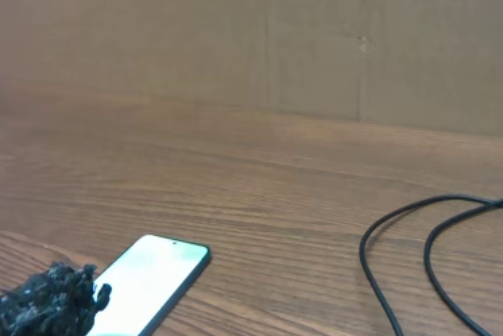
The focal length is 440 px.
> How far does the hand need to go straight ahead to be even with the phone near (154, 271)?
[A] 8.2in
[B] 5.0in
A
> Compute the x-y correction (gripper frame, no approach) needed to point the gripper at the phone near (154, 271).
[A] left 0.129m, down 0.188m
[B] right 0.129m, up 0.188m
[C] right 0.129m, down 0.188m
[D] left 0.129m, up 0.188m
A
